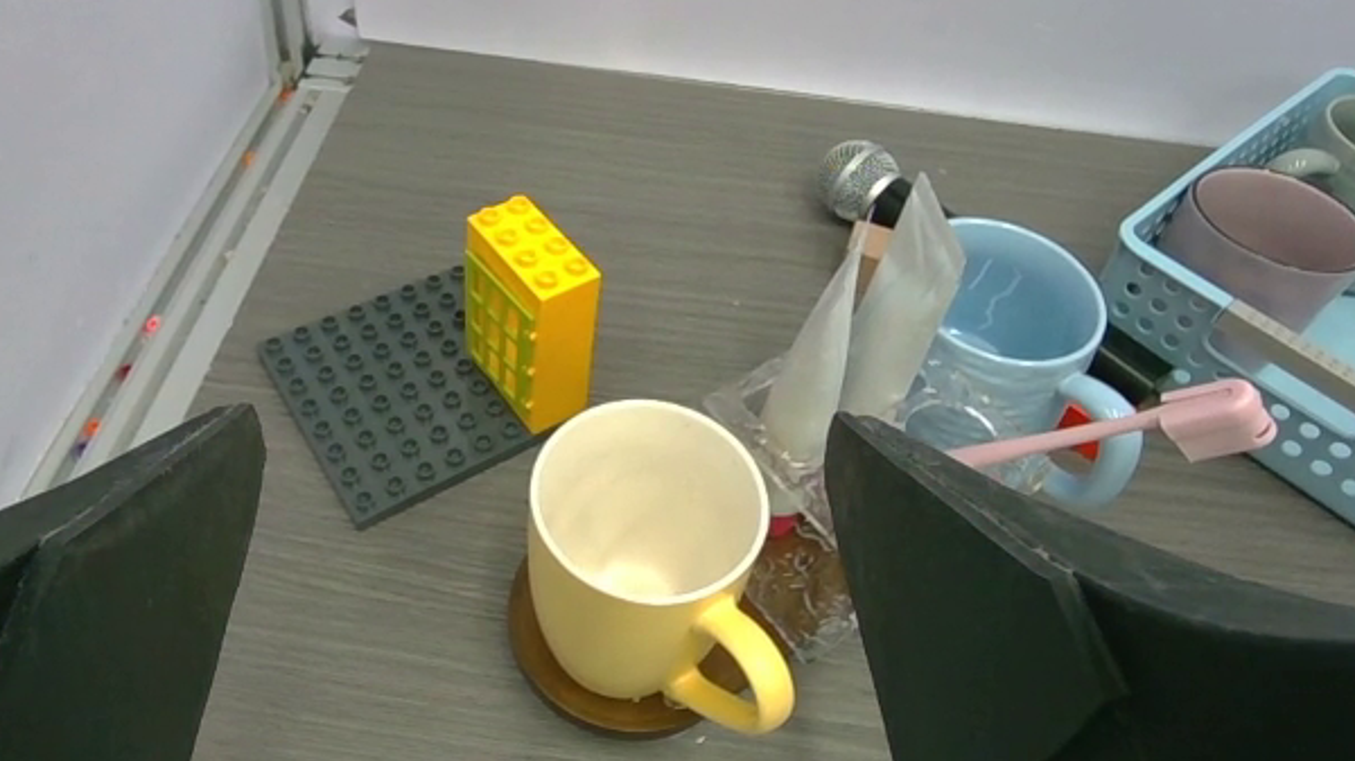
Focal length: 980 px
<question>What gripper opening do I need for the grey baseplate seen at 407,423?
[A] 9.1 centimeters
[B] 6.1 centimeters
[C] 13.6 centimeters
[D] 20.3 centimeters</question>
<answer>A</answer>
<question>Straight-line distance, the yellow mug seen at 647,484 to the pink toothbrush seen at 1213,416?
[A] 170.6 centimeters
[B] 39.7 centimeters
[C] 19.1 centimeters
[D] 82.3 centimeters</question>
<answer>C</answer>
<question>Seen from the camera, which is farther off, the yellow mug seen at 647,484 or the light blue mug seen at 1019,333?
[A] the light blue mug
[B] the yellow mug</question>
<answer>A</answer>
